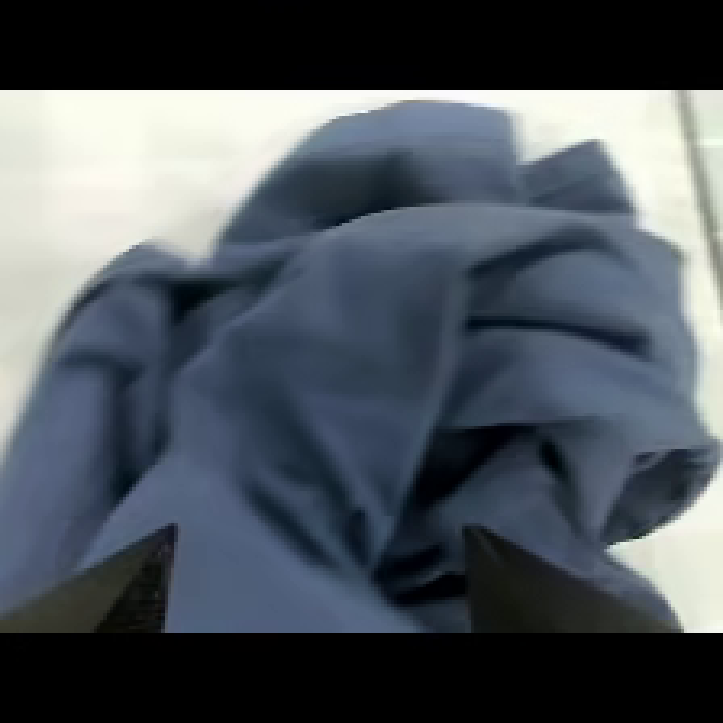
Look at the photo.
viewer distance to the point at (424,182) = 30.1 cm.
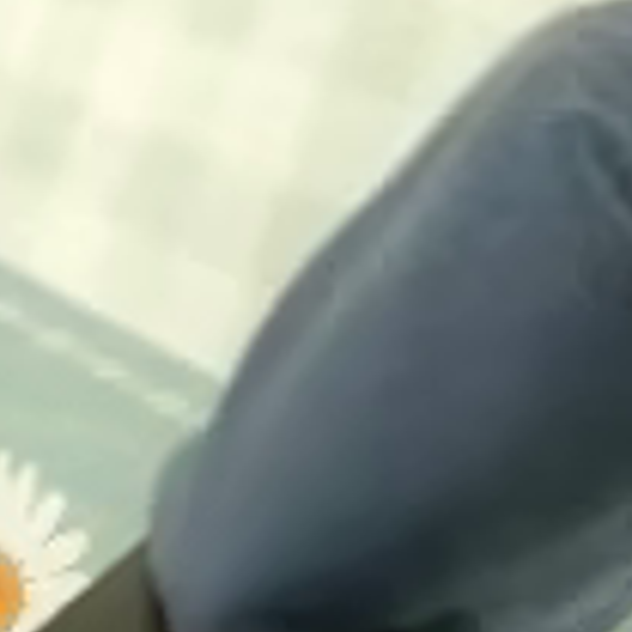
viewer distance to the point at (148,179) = 56.8 cm.
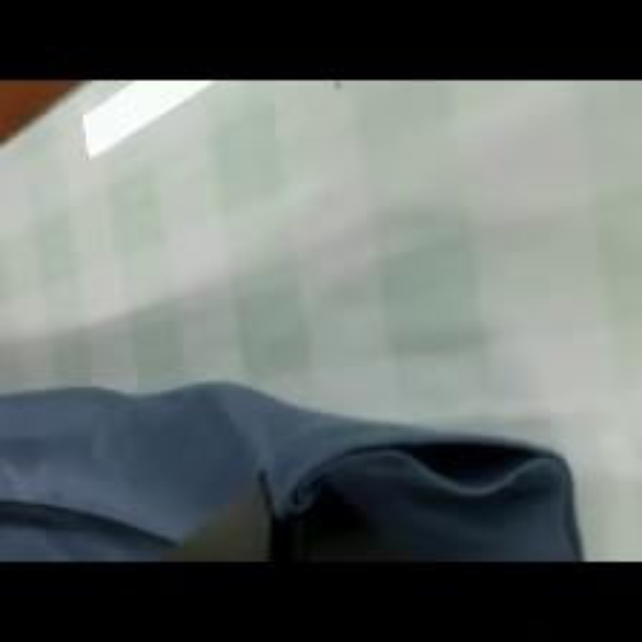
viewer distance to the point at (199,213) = 30.7 cm.
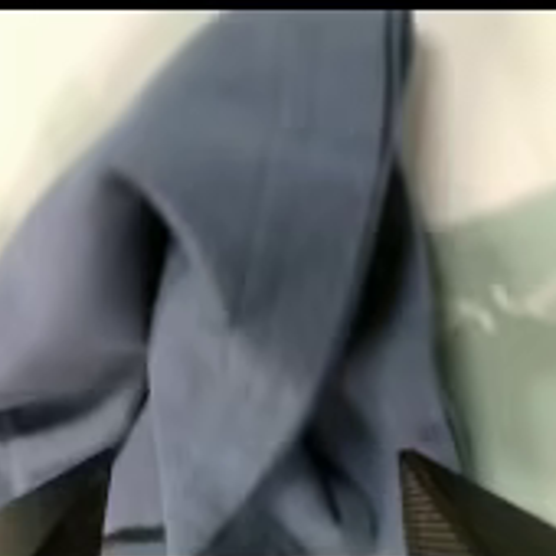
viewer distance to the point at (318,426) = 20.1 cm.
